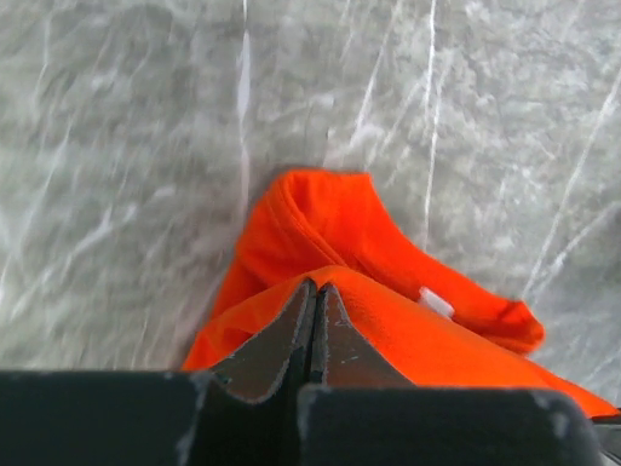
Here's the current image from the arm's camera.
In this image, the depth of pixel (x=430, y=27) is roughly 23 cm.
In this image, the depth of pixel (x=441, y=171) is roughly 26 cm.
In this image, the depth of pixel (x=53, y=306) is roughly 18 cm.
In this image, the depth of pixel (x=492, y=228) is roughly 30 cm.
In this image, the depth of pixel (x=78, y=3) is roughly 15 cm.
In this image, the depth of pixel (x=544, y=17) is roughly 26 cm.
